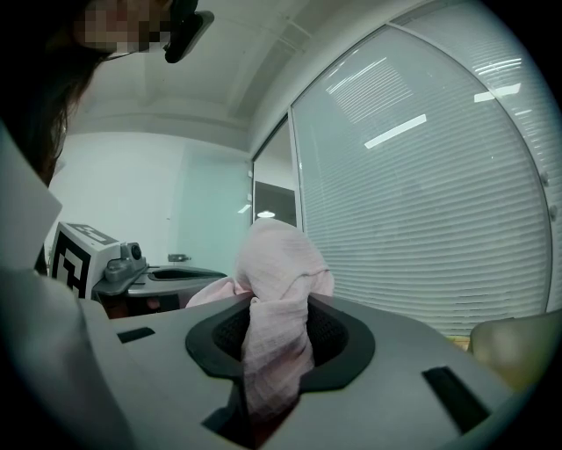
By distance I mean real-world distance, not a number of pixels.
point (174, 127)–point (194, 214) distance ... 57.9 inches
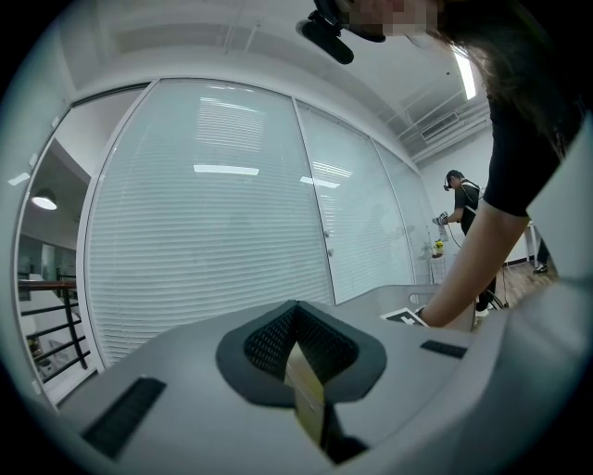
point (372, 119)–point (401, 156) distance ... 32.9 inches
